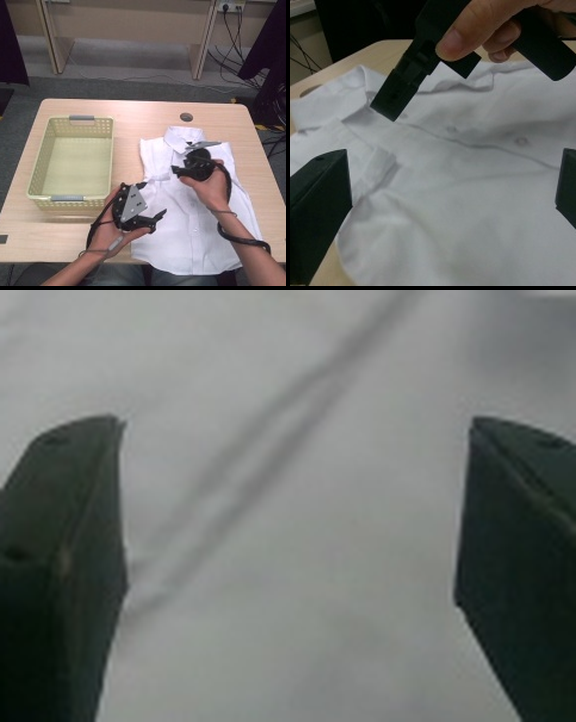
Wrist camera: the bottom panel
> Estimate the distance that separates the shirt @ 268,307 and point 311,537. (Unit: centimeters)
About 5.2 cm.
> Estimate the distance that separates point 80,370 and point 371,336. (Unit: centimeters)
About 6.0 cm.
> Estimate the distance that separates point 375,383 and point 283,458. (Unit: centimeters)
About 2.5 cm.
> Estimate the distance that separates point 442,336 and point 510,474. (Unit: centimeters)
About 9.1 cm.
> Which one is farther, camera-wise: point 510,474 or the shirt @ 268,307?
The shirt @ 268,307.
> Could you estimate how far point 80,370 is from the camera? (Unit: centimeters)
About 17.3 cm.
> Point 371,336 is less than 7 cm from camera, true? Write 1 for yes and 0 for no.
0
> Could you estimate how far point 311,537 is from the camera? (Unit: centimeters)
About 16.0 cm.
